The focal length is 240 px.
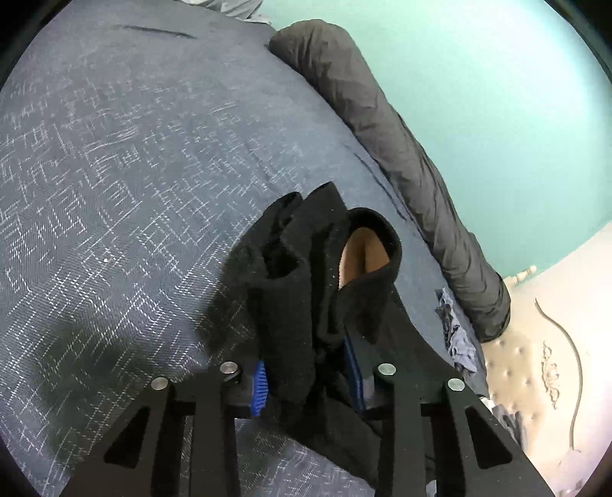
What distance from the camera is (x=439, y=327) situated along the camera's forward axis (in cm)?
55.5

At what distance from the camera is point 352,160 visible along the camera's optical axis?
1.749 ft

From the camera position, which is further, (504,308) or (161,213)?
(504,308)

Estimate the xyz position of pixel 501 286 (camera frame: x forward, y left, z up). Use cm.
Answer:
(97.0, -106.7, -14.4)

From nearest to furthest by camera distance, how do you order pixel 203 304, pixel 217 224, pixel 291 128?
pixel 203 304
pixel 217 224
pixel 291 128

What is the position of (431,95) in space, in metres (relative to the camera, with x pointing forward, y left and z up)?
(0.736, -0.544, 0.726)

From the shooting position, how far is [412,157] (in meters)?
0.734

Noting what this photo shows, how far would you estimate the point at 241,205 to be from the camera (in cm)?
17.7

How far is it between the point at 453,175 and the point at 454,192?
90 millimetres

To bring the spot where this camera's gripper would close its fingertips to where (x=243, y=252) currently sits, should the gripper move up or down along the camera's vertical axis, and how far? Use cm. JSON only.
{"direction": "up", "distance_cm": 4.1}

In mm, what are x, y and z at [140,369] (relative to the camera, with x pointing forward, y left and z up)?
(81, 78, -51)

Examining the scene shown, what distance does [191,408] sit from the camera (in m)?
0.062

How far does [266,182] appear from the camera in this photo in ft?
0.720

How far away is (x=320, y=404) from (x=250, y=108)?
1.138 ft

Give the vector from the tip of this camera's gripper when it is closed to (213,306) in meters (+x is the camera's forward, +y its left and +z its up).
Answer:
(-0.004, 0.054, 0.008)

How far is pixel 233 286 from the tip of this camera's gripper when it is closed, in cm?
5.1

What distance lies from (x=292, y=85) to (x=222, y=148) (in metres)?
0.464

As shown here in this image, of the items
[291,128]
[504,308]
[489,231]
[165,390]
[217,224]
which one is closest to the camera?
[165,390]

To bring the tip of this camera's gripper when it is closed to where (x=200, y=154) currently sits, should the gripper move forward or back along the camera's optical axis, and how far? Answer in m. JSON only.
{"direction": "forward", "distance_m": 0.033}

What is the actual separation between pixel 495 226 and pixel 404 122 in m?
0.787

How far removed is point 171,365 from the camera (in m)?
0.095

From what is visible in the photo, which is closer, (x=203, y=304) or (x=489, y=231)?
(x=203, y=304)

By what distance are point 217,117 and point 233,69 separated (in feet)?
0.665

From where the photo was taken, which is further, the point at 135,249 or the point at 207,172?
the point at 207,172

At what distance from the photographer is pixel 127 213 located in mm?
101

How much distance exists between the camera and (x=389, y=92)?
2.552 feet

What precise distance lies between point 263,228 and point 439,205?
849 millimetres
